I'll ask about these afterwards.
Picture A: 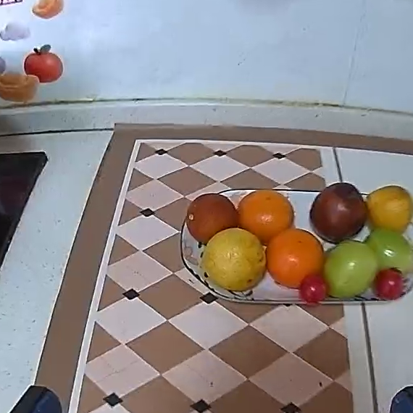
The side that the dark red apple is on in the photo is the right.
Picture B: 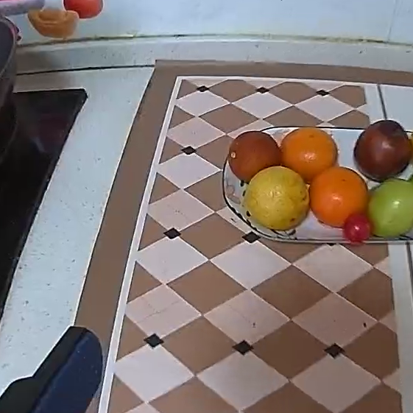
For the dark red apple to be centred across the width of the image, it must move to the left.
